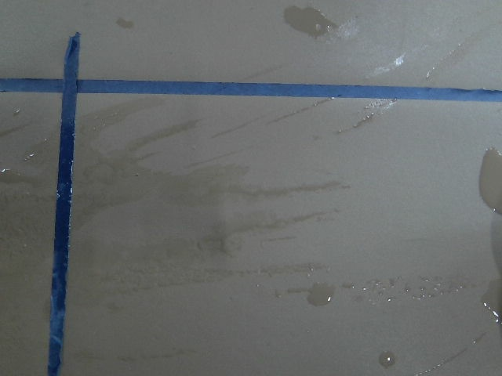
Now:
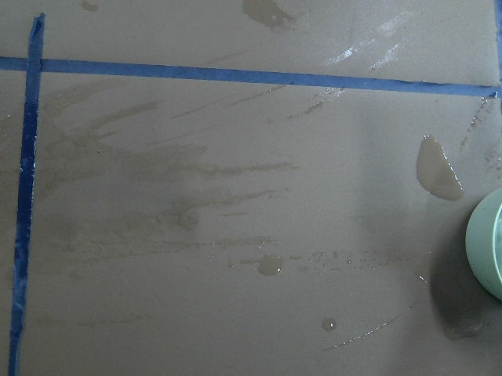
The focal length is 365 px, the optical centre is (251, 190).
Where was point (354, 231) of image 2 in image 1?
[412, 256]
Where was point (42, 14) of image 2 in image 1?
[77, 33]
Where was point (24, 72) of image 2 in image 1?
[60, 94]
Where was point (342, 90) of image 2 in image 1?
[394, 101]
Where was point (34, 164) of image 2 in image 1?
[71, 190]
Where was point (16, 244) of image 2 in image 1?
[54, 274]
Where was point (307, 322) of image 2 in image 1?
[362, 357]
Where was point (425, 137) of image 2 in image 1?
[487, 150]
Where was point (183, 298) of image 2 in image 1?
[227, 330]
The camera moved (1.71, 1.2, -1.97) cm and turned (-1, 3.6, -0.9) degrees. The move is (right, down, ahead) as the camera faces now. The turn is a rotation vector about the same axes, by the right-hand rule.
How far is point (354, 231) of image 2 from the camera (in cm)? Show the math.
Match in image 1: (412, 256)
Lens distortion: small
Without the rotation = (412, 256) rotated by (1, -3.6, 0.9) degrees = (384, 250)
Disparity in x = 384 - 354 = 30 px
Pixels from centre = 384 - 251 = 133 px
Depth = (focal length × move right - pixels from centre × move ahead) / disparity = (365 × 1.71 - 133 × (-1.97)) / 30 = (624.15 - (-262.01)) / 30 = 886.16 / 30 = 29.5 cm
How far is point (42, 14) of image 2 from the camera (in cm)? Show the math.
Match in image 1: (77, 33)
Lens distortion: small
Without the rotation = (77, 33) rotated by (1, -3.6, 0.9) degrees = (49, 17)
Disparity in x = 49 - 42 = 7 px, too small to triangulate
Depth ≈ 27.9 cm
